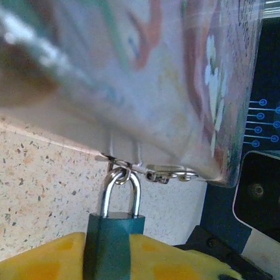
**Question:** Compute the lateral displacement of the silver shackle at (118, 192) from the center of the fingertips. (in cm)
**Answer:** Right 0.8 cm.

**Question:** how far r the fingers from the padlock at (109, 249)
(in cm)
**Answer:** 0.6 cm.

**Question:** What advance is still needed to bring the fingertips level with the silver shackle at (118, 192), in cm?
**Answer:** 11.1 cm.

